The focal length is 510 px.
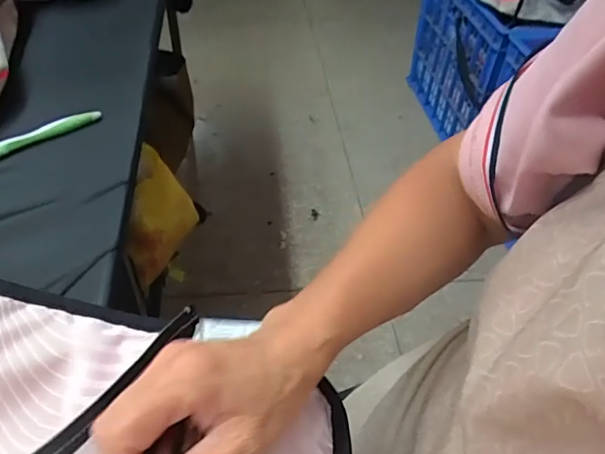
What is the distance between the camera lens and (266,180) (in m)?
1.653

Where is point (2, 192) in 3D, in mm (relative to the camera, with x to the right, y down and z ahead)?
(-307, -35, 510)

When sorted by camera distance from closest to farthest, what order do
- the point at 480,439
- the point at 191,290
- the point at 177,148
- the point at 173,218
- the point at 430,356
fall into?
the point at 480,439
the point at 430,356
the point at 173,218
the point at 177,148
the point at 191,290

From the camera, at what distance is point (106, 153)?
602mm

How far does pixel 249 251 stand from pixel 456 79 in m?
0.934

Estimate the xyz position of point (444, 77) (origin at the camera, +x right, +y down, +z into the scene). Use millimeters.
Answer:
(509, -536, 1863)

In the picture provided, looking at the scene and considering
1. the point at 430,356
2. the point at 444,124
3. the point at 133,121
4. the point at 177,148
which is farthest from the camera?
the point at 444,124

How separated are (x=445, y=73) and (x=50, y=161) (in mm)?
1604

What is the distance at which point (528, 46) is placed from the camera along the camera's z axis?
4.798 feet

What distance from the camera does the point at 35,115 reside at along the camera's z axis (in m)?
0.601

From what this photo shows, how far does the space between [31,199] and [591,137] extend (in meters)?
0.502

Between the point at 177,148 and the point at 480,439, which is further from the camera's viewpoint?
the point at 177,148

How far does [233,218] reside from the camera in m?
1.542

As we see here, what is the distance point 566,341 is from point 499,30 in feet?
4.915

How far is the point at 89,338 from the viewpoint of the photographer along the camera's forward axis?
0.342 metres

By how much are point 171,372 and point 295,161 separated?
156.1cm

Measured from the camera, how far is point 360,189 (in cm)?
169.6

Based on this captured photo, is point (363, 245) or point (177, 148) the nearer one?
point (363, 245)

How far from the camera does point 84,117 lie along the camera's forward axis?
0.578m

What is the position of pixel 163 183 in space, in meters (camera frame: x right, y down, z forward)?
(-0.218, -0.068, 0.788)

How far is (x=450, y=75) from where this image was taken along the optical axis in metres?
1.817

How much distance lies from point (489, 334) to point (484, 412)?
2.01 inches
